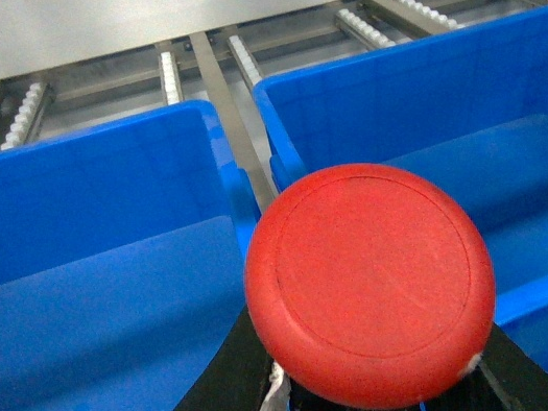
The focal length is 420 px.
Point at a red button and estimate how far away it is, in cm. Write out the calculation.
Pixel: (371, 287)
Edges: (245, 286), (495, 286)
Apparent span = 495 − 245 = 250 px
Real span ≈ 3.8 cm
Distance from the camera = focal length × real span ÷ apparent span = 420 × 3.8 ÷ 250 = 6.4 cm
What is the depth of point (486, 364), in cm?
6.5
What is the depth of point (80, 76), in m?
0.965
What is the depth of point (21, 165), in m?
0.400
